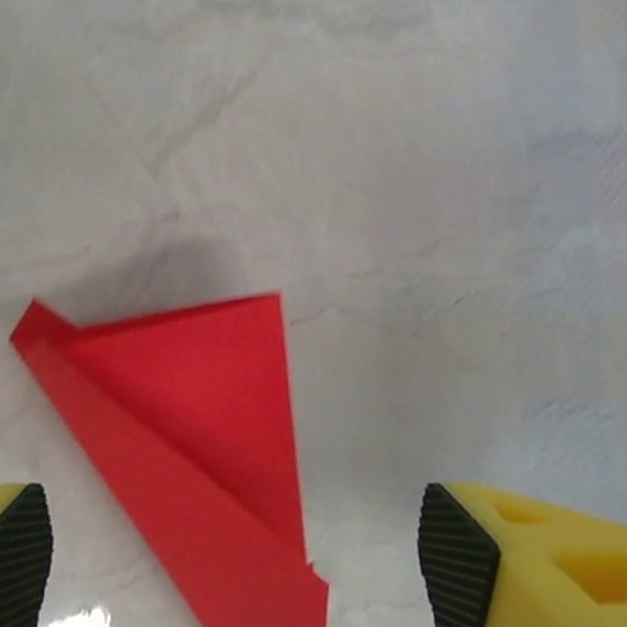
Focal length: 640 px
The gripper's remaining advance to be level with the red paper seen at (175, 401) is 8 centimeters.
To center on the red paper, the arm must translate left.
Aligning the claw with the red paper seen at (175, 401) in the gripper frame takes 2 centimeters left and 4 centimeters down.
